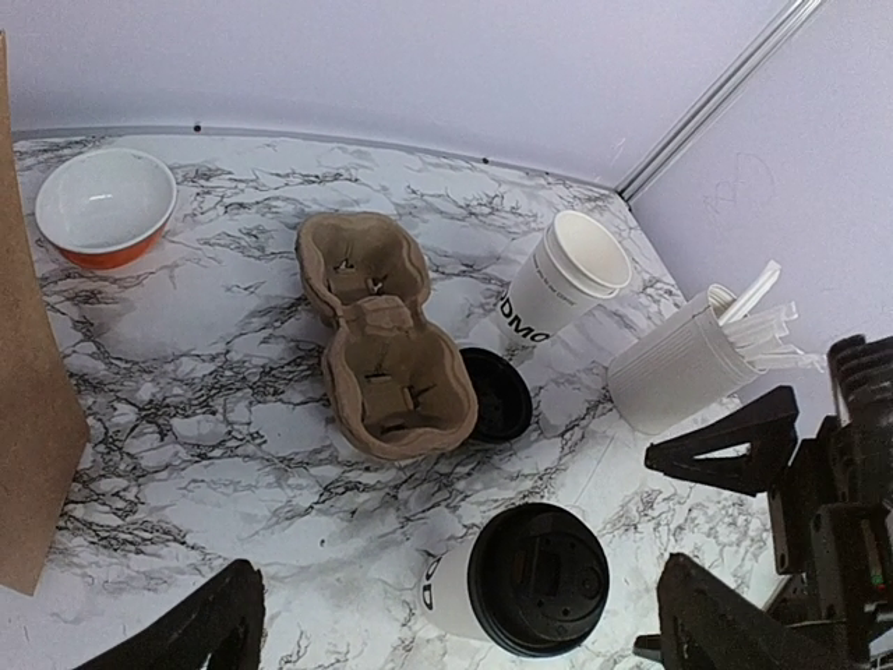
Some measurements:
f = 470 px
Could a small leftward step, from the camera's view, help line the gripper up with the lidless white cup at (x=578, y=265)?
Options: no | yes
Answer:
no
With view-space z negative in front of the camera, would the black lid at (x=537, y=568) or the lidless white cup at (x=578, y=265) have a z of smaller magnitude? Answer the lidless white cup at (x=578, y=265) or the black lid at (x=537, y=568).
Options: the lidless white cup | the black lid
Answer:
the black lid
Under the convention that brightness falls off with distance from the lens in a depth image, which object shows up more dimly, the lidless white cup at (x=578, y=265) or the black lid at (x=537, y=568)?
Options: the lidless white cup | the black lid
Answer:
the lidless white cup
